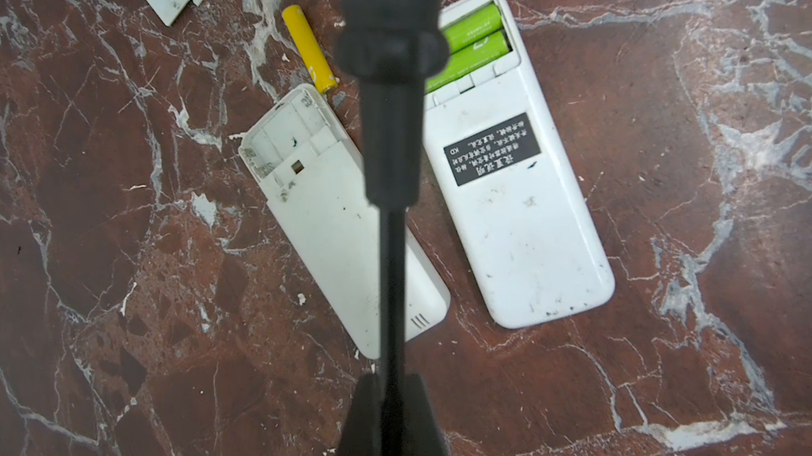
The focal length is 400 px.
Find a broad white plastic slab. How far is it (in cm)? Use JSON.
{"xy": [512, 191], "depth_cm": 16.7}
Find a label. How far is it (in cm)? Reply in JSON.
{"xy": [500, 147], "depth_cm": 16.6}
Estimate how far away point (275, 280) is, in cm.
22.9
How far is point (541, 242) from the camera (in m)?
0.17
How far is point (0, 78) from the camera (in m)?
0.28
